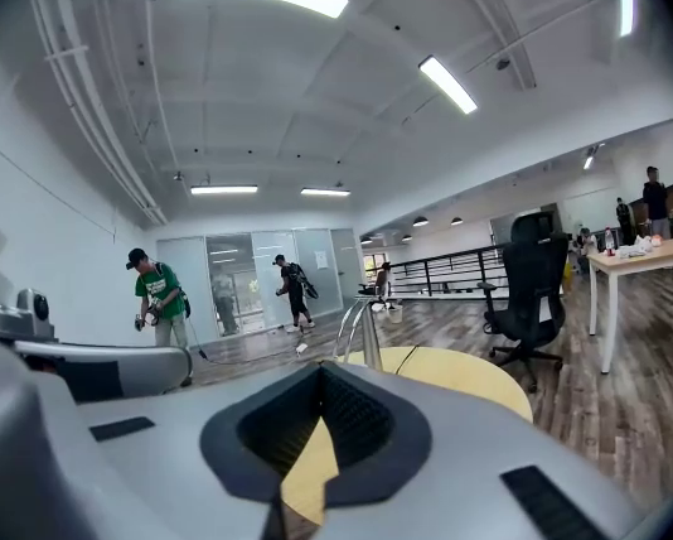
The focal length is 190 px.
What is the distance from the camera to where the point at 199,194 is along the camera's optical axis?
12.407 feet

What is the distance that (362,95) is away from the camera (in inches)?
98.69

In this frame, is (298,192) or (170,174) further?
(298,192)

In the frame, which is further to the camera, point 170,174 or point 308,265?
point 308,265

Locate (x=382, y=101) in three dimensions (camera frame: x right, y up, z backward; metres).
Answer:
(0.873, 2.949, -2.673)

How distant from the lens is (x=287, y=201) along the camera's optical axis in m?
4.972

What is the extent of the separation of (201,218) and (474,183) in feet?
19.441

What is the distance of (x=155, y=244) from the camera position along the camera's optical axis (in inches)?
125.25

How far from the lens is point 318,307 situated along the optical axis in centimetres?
507.8

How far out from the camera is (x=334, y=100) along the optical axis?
255.3 centimetres

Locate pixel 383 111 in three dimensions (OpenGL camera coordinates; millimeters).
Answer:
(941, 2938, -2915)

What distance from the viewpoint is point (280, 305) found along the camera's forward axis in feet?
14.929

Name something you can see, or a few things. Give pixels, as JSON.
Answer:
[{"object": "lamp", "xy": [359, 328]}]

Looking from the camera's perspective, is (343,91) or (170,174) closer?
(343,91)

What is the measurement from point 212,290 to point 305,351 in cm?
276.0

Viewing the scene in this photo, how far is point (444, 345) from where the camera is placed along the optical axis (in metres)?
2.005

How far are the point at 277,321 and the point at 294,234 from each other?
2327mm

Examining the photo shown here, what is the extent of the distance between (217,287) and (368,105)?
15.929 ft
